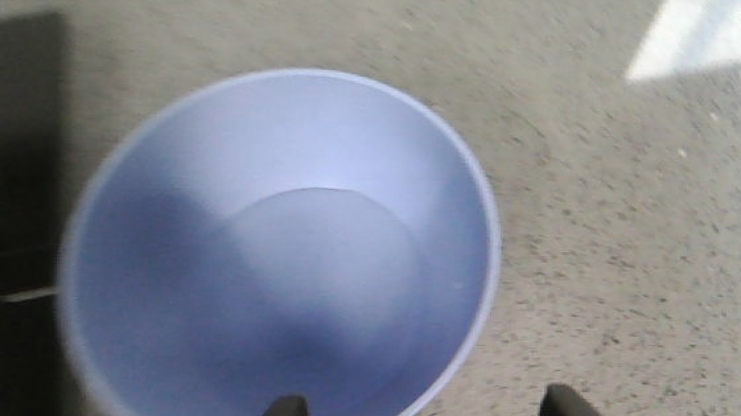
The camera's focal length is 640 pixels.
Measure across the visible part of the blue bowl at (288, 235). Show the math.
Real size ≈ 14.9 cm
Edge pixels: (60, 275), (499, 259)
Apparent size = √((499 - 60)² + (275 - 259)²) = 439 px
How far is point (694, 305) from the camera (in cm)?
30.3
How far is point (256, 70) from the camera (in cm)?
34.9
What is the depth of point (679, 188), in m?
0.329
